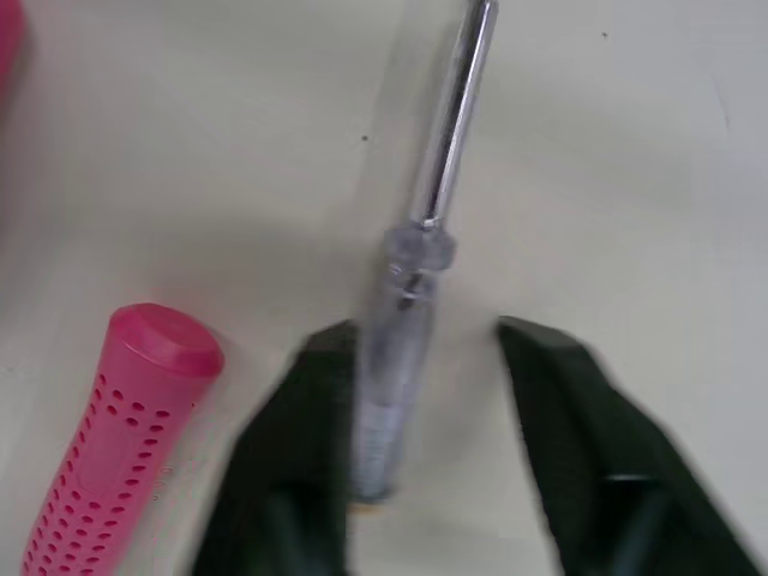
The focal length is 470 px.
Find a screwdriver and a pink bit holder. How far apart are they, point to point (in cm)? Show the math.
Screwdriver: at (396, 333), depth ≈ 9.6 cm
Pink bit holder: at (161, 360), depth ≈ 9.2 cm
Difference across the image ≈ 4.7 cm
Depth difference = 9.6 − 9.2 = 0.4 cm
Straight-line distance = √(difference across the image² + depth difference²) = √(4.7² + 0.4²) = 4.7 cm
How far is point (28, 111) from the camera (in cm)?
8.0
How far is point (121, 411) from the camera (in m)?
0.096
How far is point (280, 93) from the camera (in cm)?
8.3
